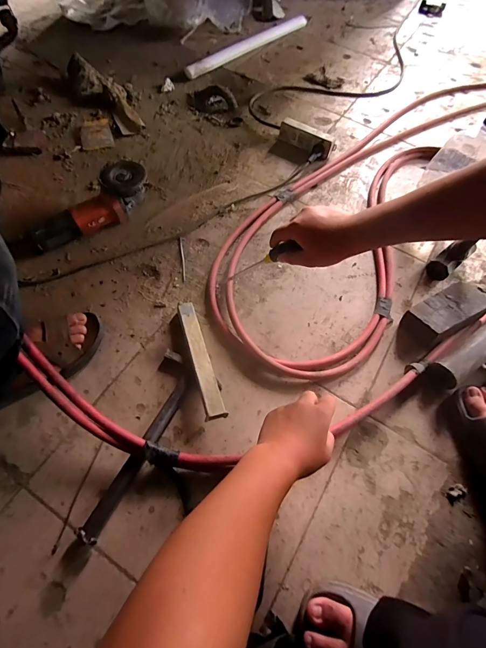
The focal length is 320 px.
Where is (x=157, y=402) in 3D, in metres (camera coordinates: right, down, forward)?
(-0.148, 0.136, 0.561)

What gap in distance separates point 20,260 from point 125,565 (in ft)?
1.94

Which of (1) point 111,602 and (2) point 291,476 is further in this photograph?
(1) point 111,602

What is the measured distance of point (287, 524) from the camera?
0.50 m

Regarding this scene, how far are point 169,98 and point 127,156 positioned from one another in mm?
287

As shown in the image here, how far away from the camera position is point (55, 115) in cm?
89.8

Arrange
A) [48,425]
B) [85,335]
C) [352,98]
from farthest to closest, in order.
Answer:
[352,98], [85,335], [48,425]

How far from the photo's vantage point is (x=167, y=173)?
821 mm

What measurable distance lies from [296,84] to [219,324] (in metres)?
0.89

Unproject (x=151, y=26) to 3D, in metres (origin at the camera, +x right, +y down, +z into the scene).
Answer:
(-0.330, -1.071, 1.168)

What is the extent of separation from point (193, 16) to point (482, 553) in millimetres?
1578

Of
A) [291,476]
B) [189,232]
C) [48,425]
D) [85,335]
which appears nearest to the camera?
[291,476]

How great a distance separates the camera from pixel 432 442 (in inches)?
22.25

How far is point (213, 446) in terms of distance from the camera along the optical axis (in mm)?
536

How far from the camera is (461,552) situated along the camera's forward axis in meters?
0.50

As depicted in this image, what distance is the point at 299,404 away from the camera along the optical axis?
0.42 m

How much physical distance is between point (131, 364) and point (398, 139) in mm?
959

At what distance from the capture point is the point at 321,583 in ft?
1.46

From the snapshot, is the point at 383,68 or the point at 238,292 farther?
the point at 383,68

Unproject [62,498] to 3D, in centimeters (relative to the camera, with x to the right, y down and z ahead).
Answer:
(-27.2, 26.3, 48.8)

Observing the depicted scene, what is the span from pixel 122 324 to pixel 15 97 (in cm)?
83.1

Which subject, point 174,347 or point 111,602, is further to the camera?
point 174,347

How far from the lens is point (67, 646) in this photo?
0.41 m
